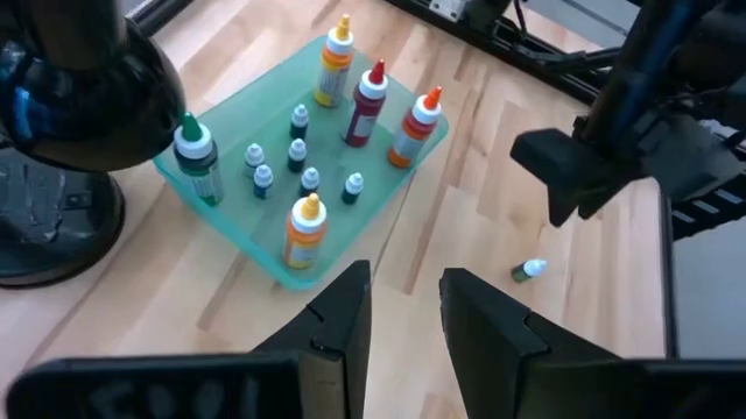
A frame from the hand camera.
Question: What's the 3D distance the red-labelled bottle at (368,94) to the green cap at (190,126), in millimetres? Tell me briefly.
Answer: approx 175 mm

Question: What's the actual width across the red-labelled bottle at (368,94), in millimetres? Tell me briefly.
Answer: Somewhere near 31 mm.

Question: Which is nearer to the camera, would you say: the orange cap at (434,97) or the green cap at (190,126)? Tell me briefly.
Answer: the green cap

